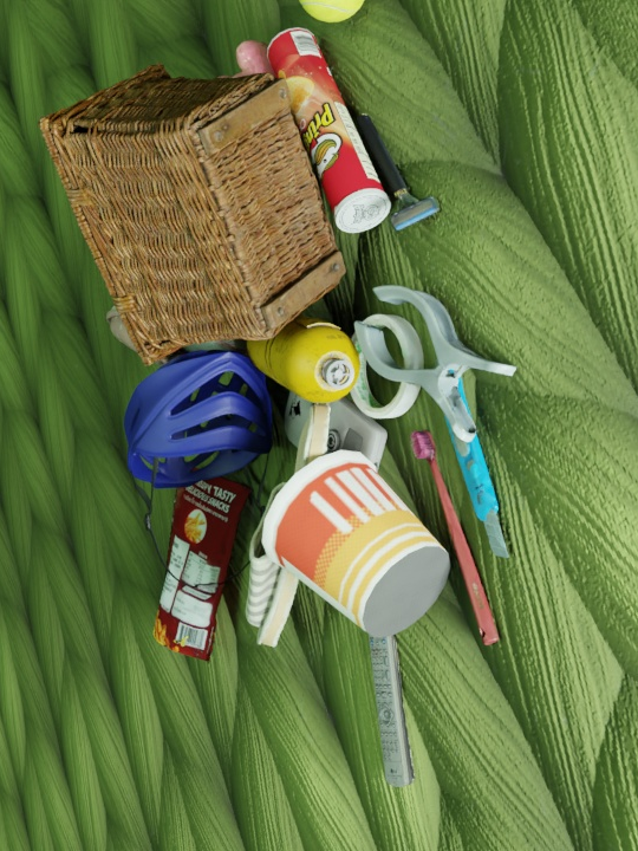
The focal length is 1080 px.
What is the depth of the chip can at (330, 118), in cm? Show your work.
Opposite edges: (287, 29), (369, 230)
True span across the view ~ 20.2 cm
Span in pixels = sqrt((369 - 287)**2 + (230 - 29)**2) = 217 px
Depth = focal length * true span / span in pixels = 1080 * 20.2 / 217 = 100.5 cm
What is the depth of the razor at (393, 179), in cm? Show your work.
Opposite edges: (362, 113), (403, 230)
True span across the view ~ 10.9 cm
Span in pixels = sqrt((403 - 362)**2 + (230 - 113)**2) = 124 px
Depth = focal length * true span / span in pixels = 1080 * 10.9 / 124 = 94.9 cm
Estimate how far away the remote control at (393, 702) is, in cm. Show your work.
Opposite edges: (381, 637), (400, 787)
True span across the view ~ 13.7 cm
Span in pixels = sqrt((400 - 381)**2 + (787 - 637)**2) = 151 px
Depth = focal length * true span / span in pixels = 1080 * 13.7 / 151 = 98.0 cm
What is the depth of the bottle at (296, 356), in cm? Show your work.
Opposite edges: (251, 359), (360, 360)
True span across the view ~ 10.0 cm
Span in pixels = sqrt((360 - 251)**2 + (360 - 359)**2) = 109 px
Depth = focal length * true span / span in pixels = 1080 * 10.0 / 109 = 99.1 cm
